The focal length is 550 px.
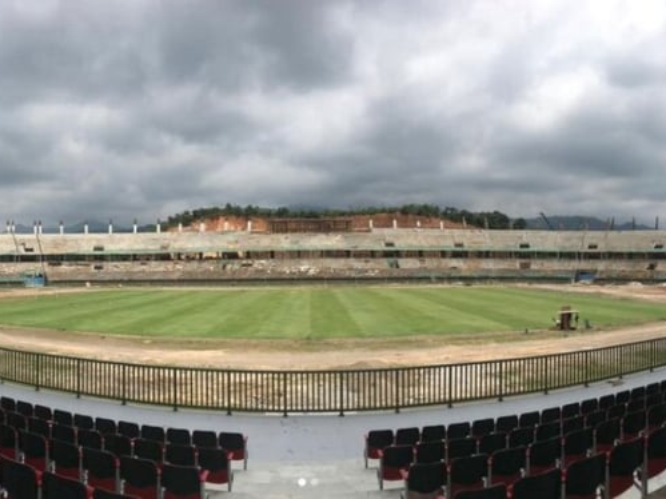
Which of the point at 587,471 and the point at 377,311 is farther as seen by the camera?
the point at 377,311

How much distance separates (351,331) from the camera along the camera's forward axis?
32.7 meters

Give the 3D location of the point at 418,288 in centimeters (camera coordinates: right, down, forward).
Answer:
(1089, 508, 7152)

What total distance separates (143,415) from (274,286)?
64.5m

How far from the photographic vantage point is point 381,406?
1439 cm

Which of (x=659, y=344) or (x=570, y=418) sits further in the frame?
(x=659, y=344)

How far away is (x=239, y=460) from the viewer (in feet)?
33.9

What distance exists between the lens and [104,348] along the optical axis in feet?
87.6

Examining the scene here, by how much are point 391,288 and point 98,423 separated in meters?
62.6

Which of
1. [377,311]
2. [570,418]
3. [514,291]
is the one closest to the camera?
[570,418]

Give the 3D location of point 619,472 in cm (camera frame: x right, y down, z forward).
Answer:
(394, 308, 781)

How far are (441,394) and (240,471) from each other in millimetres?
7739

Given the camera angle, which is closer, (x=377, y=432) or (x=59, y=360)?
(x=377, y=432)

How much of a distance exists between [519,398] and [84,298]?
179ft

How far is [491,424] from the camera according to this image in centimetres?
1049

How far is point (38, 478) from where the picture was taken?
6726mm

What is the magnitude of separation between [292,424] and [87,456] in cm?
596

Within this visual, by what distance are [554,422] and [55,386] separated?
14.0 m

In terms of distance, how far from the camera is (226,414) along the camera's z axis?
1400 centimetres

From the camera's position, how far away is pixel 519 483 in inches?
254

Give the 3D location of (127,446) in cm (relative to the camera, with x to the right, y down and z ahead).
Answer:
(-327, 314, 868)

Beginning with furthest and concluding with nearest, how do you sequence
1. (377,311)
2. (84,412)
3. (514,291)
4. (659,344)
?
1. (514,291)
2. (377,311)
3. (659,344)
4. (84,412)

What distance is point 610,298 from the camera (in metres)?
57.6
